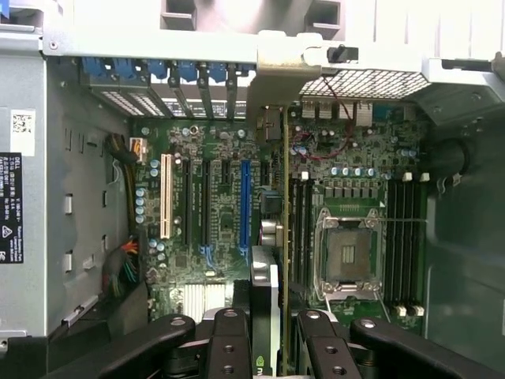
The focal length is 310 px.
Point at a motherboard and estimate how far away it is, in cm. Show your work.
Position in the image: (206, 174)
Endpoints: (136, 207), (423, 218)
Apparent size = sqrt((423 - 136)**2 + (218 - 207)**2) = 287 px
Physical size ~ 31.3 cm
Depth = focal length * physical size / apparent size = 310 * 31.3 / 287 = 33.8 cm
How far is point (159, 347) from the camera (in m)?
0.088
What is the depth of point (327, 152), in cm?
33.9
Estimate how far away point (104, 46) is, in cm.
17.4
